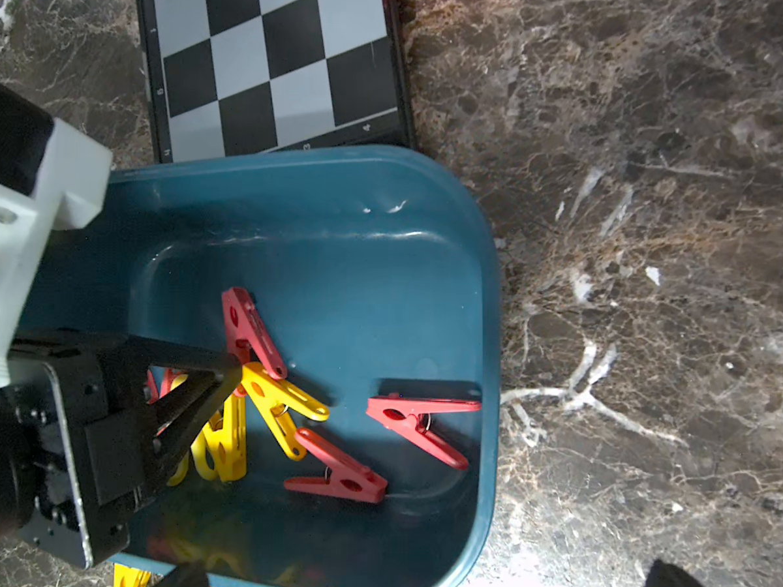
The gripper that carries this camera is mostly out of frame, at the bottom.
how far in front of the tool tip is the black-and-grey checkered board located at <271, 27>, along the approach
(Unit: cm) Answer in a sentence.
Along the tool axis, the black-and-grey checkered board located at <271, 27> sits beyond the tool tip by 19.7 centimeters.
Do you need to move left to be aligned with the black-and-grey checkered board located at <271, 27>? Reply YES or NO.
YES.
What side-to-side motion aligns the claw with the red clothespin located at <353, 481>? (Unit: cm) Answer in a sentence.
To be in line with the red clothespin located at <353, 481>, the fingertips should slide 3.6 centimeters to the left.
Give me the range from the camera to the yellow clothespin located at <275, 396>. (Unit: cm) Answer in a sentence.
The image puts the yellow clothespin located at <275, 396> at a depth of 23.4 centimeters.
Left or right: where is the yellow clothespin located at <275, 396> relative to the jaws? Answer in a sentence.
The yellow clothespin located at <275, 396> lies to the gripper's left.
